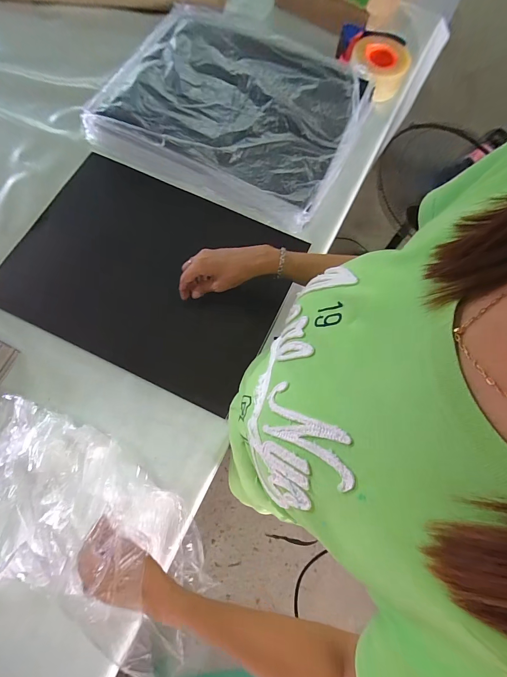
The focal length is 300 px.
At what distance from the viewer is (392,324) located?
0.667 feet

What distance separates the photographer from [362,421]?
194 mm

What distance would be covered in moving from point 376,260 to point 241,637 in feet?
1.271

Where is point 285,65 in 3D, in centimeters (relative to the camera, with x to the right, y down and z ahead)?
(6.6, -60.7, 76.0)

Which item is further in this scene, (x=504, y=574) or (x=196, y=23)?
(x=196, y=23)

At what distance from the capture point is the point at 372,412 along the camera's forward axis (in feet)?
0.621

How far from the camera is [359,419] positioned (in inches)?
7.72

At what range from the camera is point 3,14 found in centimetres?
86.5

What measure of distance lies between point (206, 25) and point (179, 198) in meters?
0.455

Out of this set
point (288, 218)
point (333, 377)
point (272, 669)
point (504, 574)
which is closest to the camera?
point (504, 574)

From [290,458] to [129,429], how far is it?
0.352 m

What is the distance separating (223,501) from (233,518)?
78 mm

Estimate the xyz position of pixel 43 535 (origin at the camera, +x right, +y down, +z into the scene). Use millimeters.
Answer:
(-285, 270, 365)

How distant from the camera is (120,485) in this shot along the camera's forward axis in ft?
1.403

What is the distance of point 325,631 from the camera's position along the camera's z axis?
296 mm

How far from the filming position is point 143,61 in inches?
28.98

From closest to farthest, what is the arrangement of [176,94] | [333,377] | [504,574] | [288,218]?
[504,574] < [333,377] < [288,218] < [176,94]

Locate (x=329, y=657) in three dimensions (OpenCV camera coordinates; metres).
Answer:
(0.075, 0.318, 0.270)

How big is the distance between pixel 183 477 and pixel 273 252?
1.223ft

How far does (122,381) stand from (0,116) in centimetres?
73.1

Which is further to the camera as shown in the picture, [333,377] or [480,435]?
[333,377]

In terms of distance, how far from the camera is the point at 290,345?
28.6cm
